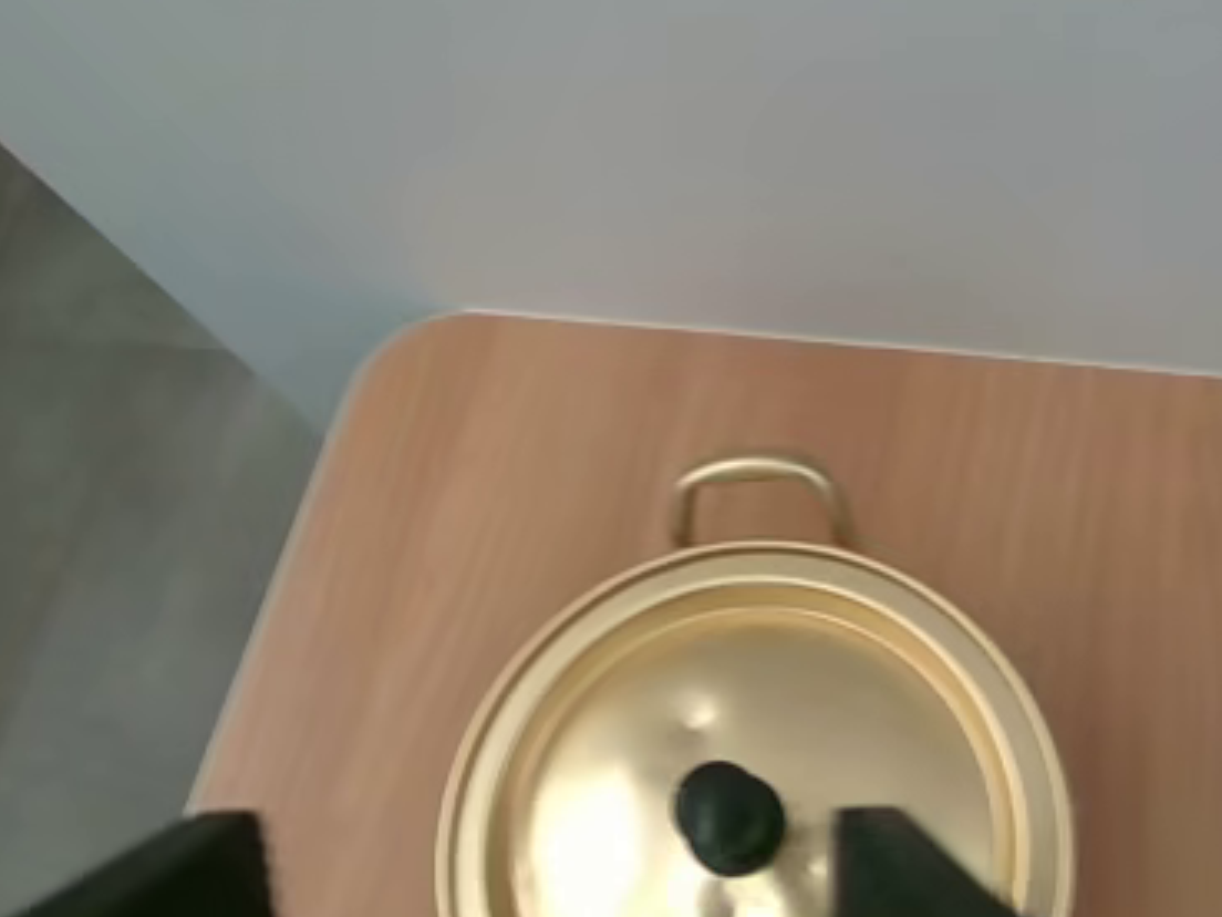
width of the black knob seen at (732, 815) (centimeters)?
Approximately 2.8cm.
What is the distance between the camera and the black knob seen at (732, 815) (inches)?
Approximately 12.7in.
